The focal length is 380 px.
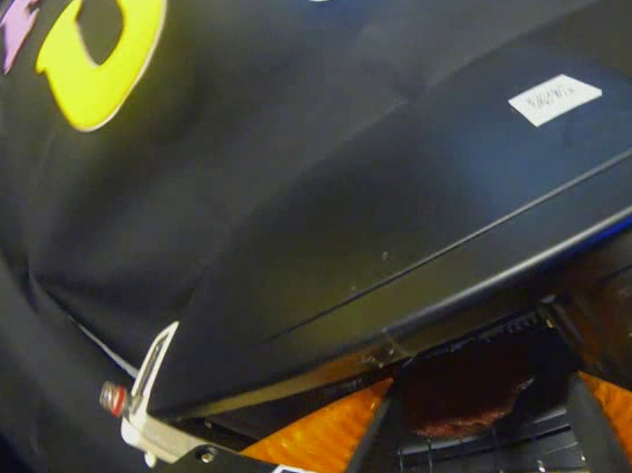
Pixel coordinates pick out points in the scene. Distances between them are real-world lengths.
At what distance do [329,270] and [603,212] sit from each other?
93mm

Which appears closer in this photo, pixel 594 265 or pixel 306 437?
pixel 594 265

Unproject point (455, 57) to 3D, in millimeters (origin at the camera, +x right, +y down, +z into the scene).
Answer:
(123, -208, 311)

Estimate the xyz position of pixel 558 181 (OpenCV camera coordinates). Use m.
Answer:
(0.057, -0.016, 0.073)

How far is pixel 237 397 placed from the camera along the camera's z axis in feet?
0.423

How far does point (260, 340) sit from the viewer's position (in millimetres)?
136

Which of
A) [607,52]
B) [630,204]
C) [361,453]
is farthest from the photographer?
[607,52]

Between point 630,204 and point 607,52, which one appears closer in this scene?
point 630,204

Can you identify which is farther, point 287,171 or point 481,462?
point 287,171

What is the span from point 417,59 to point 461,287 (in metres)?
0.332

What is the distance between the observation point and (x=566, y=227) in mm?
62

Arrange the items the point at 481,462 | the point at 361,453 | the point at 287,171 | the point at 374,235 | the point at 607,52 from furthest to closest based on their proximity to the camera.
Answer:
1. the point at 287,171
2. the point at 607,52
3. the point at 481,462
4. the point at 374,235
5. the point at 361,453

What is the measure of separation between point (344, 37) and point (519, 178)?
313 millimetres

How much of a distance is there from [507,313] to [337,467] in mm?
67

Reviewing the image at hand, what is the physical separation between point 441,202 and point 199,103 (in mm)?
375

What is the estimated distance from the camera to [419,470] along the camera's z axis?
20.4 centimetres

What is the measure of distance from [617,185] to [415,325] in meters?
0.059

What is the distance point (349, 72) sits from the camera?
34.3cm

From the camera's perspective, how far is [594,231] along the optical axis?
0.056 m

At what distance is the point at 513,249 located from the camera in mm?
70

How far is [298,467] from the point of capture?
0.276ft

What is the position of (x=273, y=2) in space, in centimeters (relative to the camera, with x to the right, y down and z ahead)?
(-7.6, -26.3, 31.2)

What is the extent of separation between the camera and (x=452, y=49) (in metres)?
0.306
